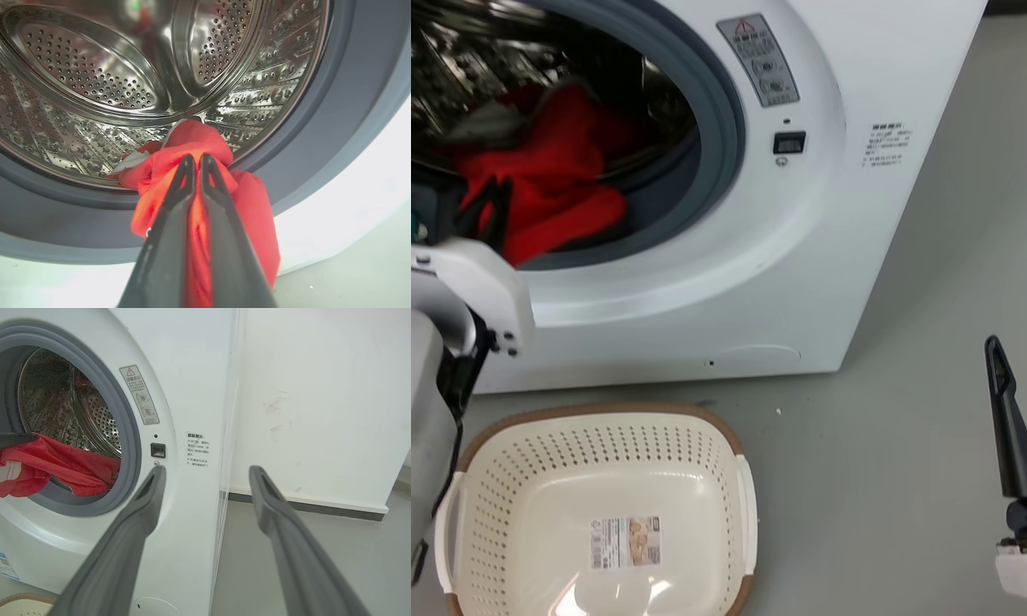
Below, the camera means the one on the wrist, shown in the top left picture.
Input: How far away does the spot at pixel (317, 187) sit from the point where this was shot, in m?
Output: ~0.216 m
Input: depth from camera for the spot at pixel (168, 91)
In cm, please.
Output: ~50.1 cm
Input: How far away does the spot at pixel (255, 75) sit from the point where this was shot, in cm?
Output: ~44.8 cm
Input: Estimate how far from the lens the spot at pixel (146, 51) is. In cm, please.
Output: ~43.2 cm
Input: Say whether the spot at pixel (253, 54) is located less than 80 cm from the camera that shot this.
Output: yes
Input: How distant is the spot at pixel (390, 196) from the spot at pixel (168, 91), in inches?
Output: ~17.7 in
